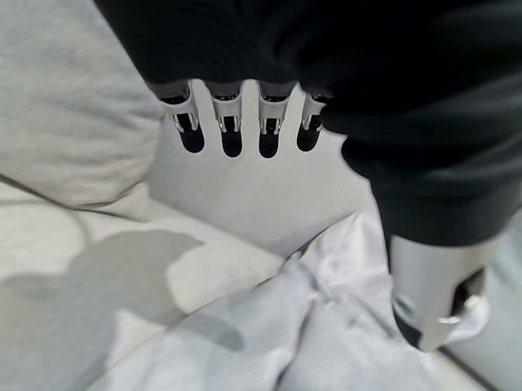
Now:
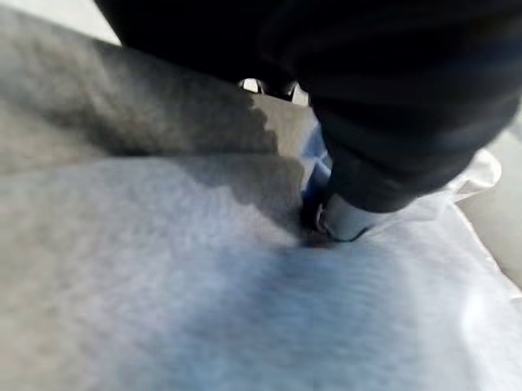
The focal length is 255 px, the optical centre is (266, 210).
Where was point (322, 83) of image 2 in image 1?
on the gripper
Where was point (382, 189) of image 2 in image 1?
on the gripper
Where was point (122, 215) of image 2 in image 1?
out of view
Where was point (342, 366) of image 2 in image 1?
out of view
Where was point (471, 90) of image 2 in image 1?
on the gripper
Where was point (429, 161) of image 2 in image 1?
on the gripper
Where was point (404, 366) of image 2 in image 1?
out of view
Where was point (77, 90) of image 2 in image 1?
out of view
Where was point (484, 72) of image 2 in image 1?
on the gripper
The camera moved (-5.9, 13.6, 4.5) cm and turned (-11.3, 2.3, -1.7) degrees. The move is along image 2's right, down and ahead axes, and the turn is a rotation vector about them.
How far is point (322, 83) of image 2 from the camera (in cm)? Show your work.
Same point in image 1: it moves with the camera, so can't triangulate
Depth ≈ 5.5 cm
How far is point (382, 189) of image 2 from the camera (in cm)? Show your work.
Same point in image 1: it moves with the camera, so can't triangulate
Depth ≈ 7.0 cm
